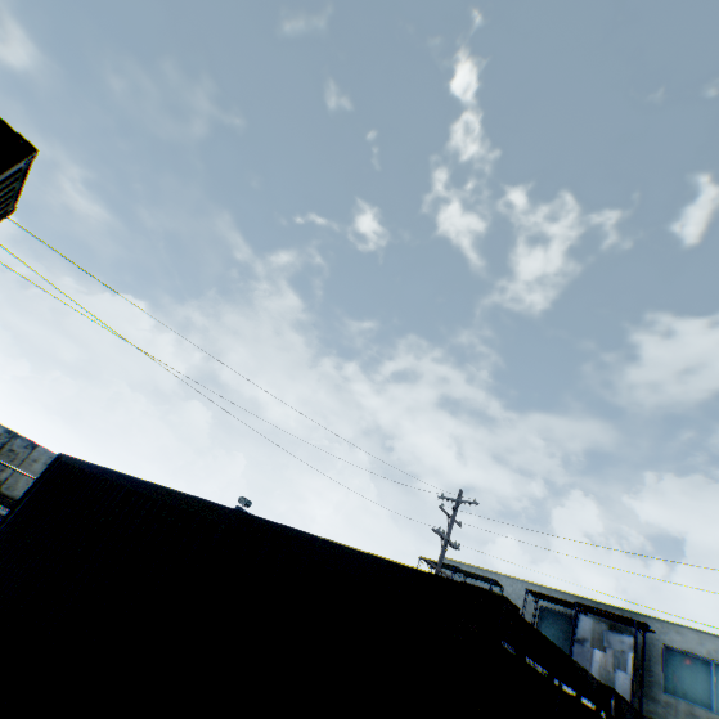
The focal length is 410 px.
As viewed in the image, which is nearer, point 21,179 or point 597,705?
point 597,705

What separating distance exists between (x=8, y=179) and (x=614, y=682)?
3121 centimetres

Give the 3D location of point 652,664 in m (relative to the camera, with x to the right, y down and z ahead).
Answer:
(16.57, 17.23, 22.99)

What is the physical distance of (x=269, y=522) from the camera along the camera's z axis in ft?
13.2

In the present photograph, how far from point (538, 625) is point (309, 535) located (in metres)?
31.6

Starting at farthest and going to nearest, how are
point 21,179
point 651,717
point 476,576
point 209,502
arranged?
1. point 476,576
2. point 651,717
3. point 21,179
4. point 209,502

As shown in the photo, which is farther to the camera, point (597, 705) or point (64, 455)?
point (64, 455)

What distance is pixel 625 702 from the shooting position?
377cm

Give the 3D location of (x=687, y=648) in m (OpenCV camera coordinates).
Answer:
(18.21, 16.07, 22.59)

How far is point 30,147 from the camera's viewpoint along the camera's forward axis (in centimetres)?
588

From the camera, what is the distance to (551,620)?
27341 mm

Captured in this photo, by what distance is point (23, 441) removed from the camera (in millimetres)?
22892

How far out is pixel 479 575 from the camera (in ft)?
96.8

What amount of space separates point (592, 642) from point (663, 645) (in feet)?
13.9

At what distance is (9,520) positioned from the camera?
31.9 feet

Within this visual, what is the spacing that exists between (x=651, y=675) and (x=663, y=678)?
542 mm

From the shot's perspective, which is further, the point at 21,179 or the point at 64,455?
the point at 64,455

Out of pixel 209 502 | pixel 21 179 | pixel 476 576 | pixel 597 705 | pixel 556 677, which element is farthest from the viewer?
pixel 476 576

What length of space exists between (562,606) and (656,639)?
17.0ft

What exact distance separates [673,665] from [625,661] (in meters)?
3.43

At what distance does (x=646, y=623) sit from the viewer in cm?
2224

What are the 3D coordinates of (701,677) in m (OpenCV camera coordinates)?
(18.30, 17.00, 21.75)

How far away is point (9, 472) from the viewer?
2235 cm
